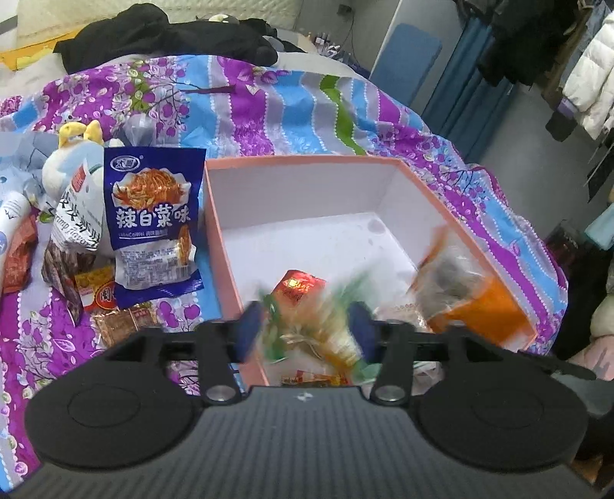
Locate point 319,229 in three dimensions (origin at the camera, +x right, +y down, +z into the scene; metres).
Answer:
(0.020, -0.018, 0.453)

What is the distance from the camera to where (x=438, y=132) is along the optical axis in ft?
6.91

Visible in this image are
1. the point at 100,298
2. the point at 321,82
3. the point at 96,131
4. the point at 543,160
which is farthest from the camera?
the point at 543,160

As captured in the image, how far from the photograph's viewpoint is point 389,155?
67.0cm

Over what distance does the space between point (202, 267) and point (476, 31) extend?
2389mm

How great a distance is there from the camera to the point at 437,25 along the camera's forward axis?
1.44m

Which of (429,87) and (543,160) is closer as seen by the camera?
(543,160)

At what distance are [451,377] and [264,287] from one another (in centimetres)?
31.5

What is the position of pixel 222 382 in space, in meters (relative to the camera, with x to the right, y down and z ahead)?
(-0.021, 0.036, 0.064)

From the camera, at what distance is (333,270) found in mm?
406

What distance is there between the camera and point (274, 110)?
1.922ft

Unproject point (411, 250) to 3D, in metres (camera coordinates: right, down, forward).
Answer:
(0.172, 0.015, 0.451)

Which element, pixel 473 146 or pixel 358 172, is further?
pixel 473 146

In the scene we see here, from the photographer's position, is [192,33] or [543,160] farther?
[543,160]

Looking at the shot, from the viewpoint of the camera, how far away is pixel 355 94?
70.0 cm

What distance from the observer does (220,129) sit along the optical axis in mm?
535

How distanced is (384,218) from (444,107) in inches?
81.85

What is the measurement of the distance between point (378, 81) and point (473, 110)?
840 millimetres

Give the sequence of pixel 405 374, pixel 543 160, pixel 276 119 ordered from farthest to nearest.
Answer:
pixel 543 160 > pixel 276 119 > pixel 405 374

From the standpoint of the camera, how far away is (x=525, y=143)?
1.55 metres

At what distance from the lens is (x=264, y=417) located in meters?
0.05

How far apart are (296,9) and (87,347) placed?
202.2 cm

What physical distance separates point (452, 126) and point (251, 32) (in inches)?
73.08
